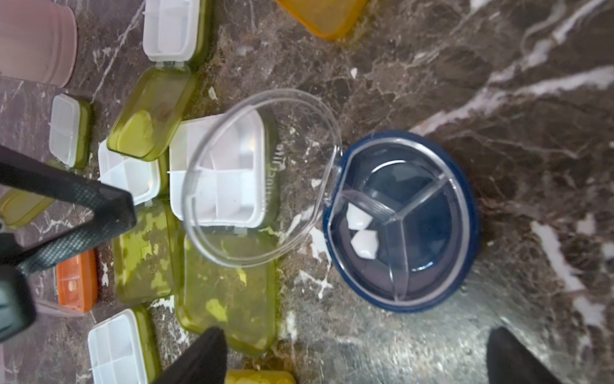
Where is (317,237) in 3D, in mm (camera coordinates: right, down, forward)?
(7, 24, 189)

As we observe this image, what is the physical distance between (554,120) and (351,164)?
0.086 metres

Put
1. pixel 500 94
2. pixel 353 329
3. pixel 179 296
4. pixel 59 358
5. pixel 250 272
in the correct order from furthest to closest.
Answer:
pixel 59 358 > pixel 179 296 > pixel 250 272 > pixel 353 329 > pixel 500 94

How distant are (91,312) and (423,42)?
1.386ft

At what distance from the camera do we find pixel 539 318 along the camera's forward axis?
120 millimetres

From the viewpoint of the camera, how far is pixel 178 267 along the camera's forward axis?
272 millimetres

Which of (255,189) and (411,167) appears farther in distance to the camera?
(255,189)

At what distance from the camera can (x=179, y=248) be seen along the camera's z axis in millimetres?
274

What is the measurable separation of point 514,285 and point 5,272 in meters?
0.163

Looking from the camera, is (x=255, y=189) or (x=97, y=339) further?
(x=97, y=339)

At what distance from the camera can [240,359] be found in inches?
9.39

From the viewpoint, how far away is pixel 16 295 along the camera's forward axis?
3.67 inches

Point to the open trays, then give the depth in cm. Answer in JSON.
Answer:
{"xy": [172, 11], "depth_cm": 24.0}

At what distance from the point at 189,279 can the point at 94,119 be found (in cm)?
21.8

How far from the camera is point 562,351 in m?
0.116

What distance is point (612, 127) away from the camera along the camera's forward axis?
0.325 feet

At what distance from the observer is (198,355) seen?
8.9 centimetres

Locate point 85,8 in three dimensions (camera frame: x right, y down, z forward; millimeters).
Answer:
(-244, -193, 384)

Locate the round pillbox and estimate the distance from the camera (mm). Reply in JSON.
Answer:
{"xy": [414, 231], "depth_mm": 139}
